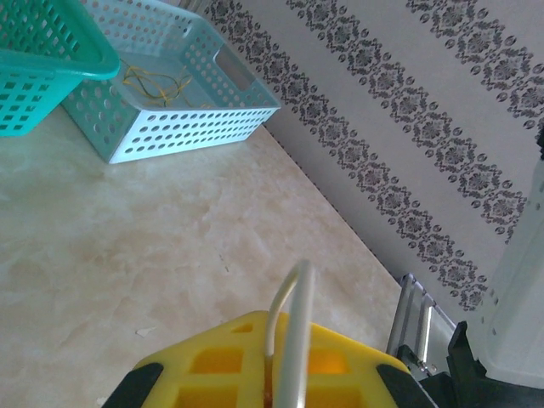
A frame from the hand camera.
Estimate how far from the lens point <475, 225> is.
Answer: 58.8 cm.
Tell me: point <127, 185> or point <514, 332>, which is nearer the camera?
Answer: Point <514, 332>.
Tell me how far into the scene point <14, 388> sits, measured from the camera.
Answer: 18.6 cm.
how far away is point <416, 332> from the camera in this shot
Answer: 53.4 cm.
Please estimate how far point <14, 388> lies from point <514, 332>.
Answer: 35.1 cm.
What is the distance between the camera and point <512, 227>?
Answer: 56.2 cm.
